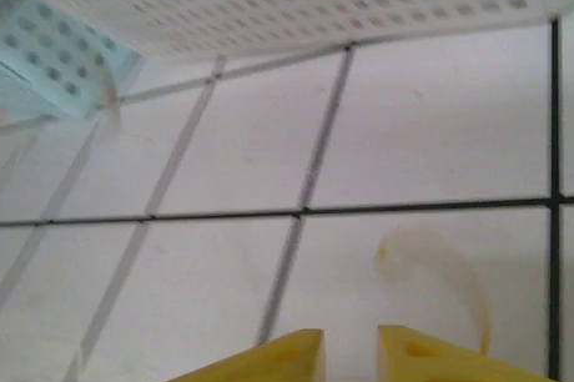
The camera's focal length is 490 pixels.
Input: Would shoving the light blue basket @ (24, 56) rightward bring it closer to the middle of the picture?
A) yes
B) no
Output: A
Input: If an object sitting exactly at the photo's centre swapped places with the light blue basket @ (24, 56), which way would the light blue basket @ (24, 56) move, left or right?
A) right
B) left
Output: A
